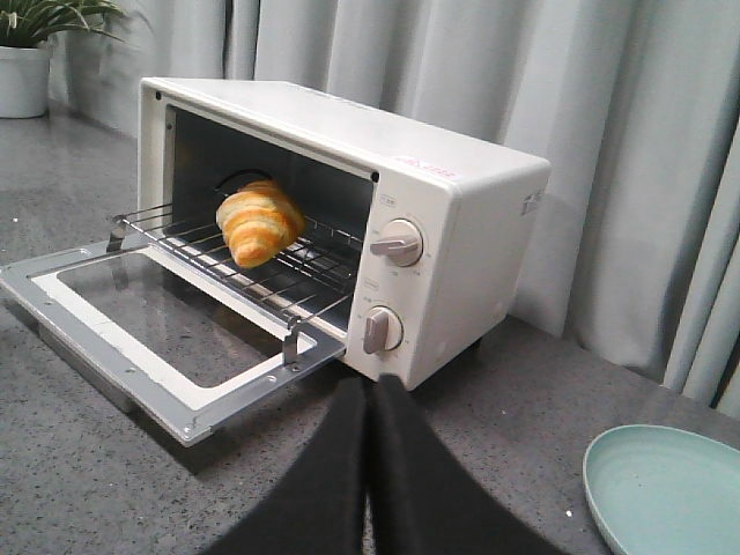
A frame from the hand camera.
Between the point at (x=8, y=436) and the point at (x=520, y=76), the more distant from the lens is the point at (x=520, y=76).
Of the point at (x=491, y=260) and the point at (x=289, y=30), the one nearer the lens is the point at (x=491, y=260).
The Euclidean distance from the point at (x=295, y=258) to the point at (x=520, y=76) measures 33.9 cm.
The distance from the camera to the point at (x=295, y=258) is 66.5 cm.
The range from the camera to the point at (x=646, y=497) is 44.5 cm.
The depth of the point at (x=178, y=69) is 98.4 cm.
